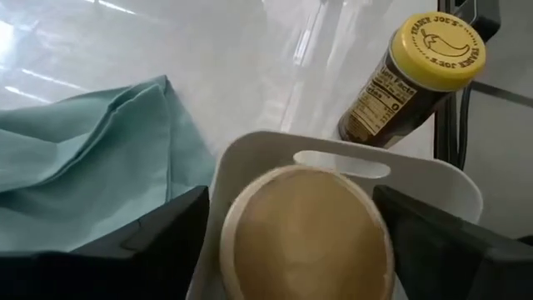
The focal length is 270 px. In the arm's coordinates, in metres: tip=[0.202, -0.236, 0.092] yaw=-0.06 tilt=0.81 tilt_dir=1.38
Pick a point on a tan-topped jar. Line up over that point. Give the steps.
Tan-topped jar: at (304, 237)
Where the gripper would land: (293, 199)
Offset right in the picture ~ 0.000 m
Offset up in the picture ~ -0.017 m
Picture right, in the arm's axes = (cos(yaw), sin(yaw)) = (cos(-0.06), sin(-0.06)) = (0.998, -0.060)
Picture up, in the arm's axes = (-sin(yaw), cos(yaw)) = (0.060, 0.998)
Move = offset right * picture right + offset up * picture up = 0.000 * (0.998, -0.060) + (-0.017) * (0.060, 0.998) = (-0.001, -0.017) m
Target = tip + move = (0.202, -0.236) + (-0.001, -0.017) = (0.201, -0.253) m
Distance to move = sqrt((-0.001)**2 + (-0.017)**2) = 0.017 m
Lined up to begin with (within 0.02 m)? 0.017 < 0.02, so yes
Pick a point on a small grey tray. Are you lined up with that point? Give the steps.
Small grey tray: at (249, 150)
Where the gripper would land: (293, 199)
Offset right in the picture ~ -0.017 m
Offset up in the picture ~ 0.036 m
Picture right, in the arm's axes = (cos(yaw), sin(yaw)) = (cos(-0.06), sin(-0.06)) = (0.998, -0.060)
Picture up, in the arm's axes = (-sin(yaw), cos(yaw)) = (0.060, 0.998)
Move = offset right * picture right + offset up * picture up = -0.017 * (0.998, -0.060) + 0.036 * (0.060, 0.998) = (-0.015, 0.037) m
Target = tip + move = (0.202, -0.236) + (-0.015, 0.037) = (0.187, -0.199) m
Distance to move = sqrt((-0.015)**2 + 0.037**2) = 0.040 m
Lined up (within 0.02 m)? 0.040 >= 0.02, so no
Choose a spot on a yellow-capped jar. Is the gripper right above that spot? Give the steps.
Yellow-capped jar: at (416, 79)
Where the gripper would land: (293, 199)
Offset right in the picture ~ 0.074 m
Offset up in the picture ~ 0.071 m
Picture right, in the arm's axes = (cos(yaw), sin(yaw)) = (cos(-0.06), sin(-0.06)) = (0.998, -0.060)
Picture up, in the arm's axes = (-sin(yaw), cos(yaw)) = (0.060, 0.998)
Move = offset right * picture right + offset up * picture up = 0.074 * (0.998, -0.060) + 0.071 * (0.060, 0.998) = (0.078, 0.066) m
Target = tip + move = (0.202, -0.236) + (0.078, 0.066) = (0.280, -0.170) m
Distance to move = sqrt(0.078**2 + 0.066**2) = 0.102 m
Lined up (within 0.02 m)? 0.102 >= 0.02, so no
